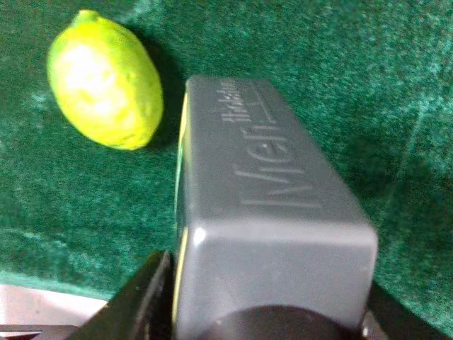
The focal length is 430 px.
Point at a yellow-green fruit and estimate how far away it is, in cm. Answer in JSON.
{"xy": [104, 79], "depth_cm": 25.5}
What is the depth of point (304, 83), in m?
0.295
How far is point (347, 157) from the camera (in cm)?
30.8
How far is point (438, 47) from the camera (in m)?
0.278
